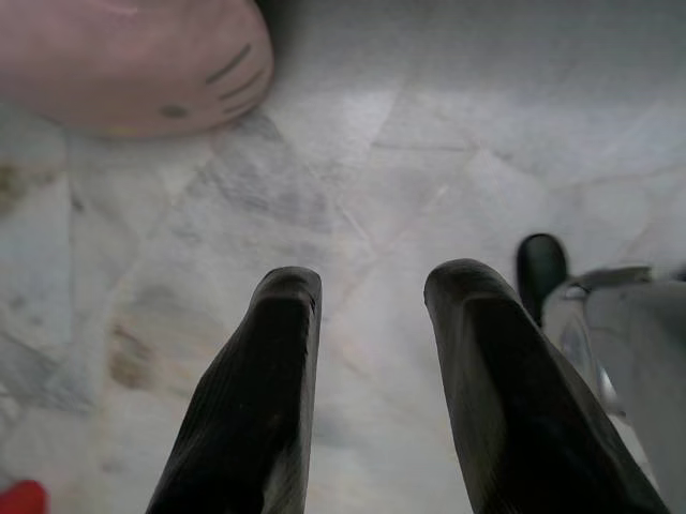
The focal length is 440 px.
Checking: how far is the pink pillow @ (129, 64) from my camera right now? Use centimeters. roughly 45.8 cm
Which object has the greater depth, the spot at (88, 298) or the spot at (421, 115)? the spot at (88, 298)
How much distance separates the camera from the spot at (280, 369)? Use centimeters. roughly 6.1 cm
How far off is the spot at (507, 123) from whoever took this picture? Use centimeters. roughly 59.7 cm
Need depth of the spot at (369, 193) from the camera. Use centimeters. roughly 63.4 cm
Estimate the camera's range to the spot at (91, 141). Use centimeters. roughly 75.4 cm
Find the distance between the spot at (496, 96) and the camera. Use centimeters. roughly 59.8 cm
